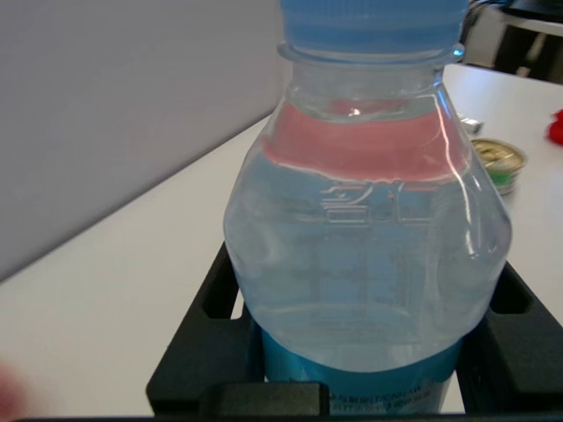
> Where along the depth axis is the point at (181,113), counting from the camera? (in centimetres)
Around 41.4 cm
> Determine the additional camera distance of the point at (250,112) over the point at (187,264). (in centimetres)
Around 18.5 cm
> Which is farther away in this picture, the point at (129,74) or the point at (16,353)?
The point at (129,74)
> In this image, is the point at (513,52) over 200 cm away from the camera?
Nope
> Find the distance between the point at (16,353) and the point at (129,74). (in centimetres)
Around 23.2 cm
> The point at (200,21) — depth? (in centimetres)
Around 38.8 cm
